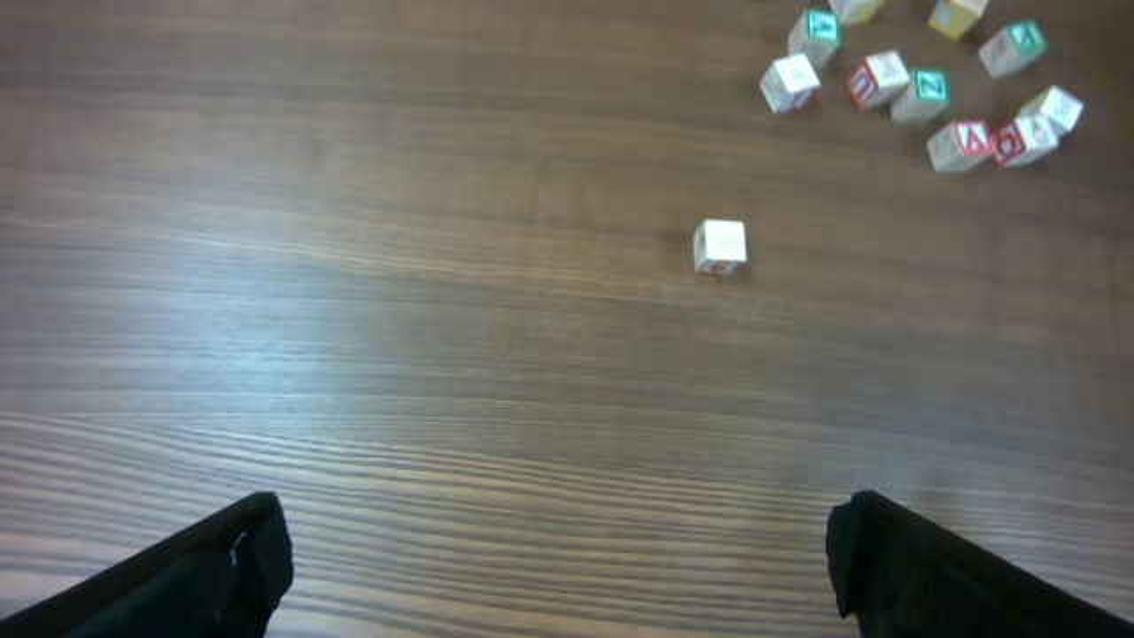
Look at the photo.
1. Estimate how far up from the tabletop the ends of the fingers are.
To bring its tips level with the tabletop, the hand must descend 30.1 cm.
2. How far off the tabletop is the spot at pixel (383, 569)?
Measured up from the tabletop, the spot at pixel (383, 569) is at 0.0 cm.
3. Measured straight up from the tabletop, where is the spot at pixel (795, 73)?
Relative to the tabletop, the height of the spot at pixel (795, 73) is 3.1 cm.
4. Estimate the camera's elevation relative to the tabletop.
The lens's height over the tabletop is 40.1 cm.
